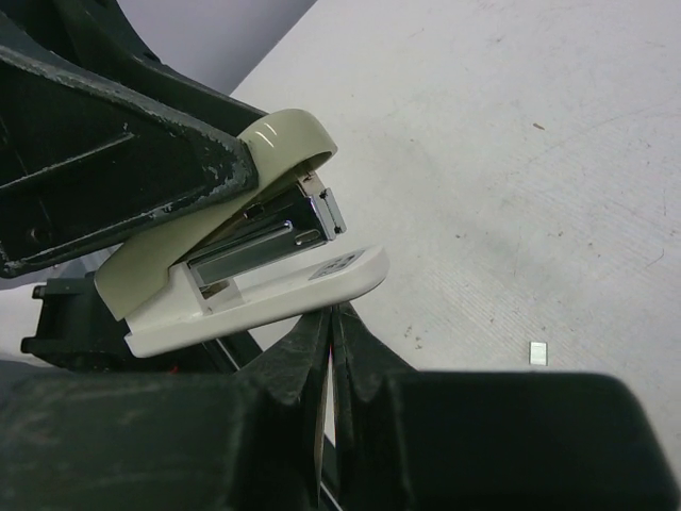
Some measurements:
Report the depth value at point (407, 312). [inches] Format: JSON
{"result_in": 15.0}
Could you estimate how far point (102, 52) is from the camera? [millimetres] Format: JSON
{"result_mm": 156}
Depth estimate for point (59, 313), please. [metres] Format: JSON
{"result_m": 0.351}
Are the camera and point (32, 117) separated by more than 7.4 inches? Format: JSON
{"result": false}
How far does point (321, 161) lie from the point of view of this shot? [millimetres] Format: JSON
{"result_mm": 125}
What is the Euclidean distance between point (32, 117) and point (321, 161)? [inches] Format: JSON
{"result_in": 3.2}
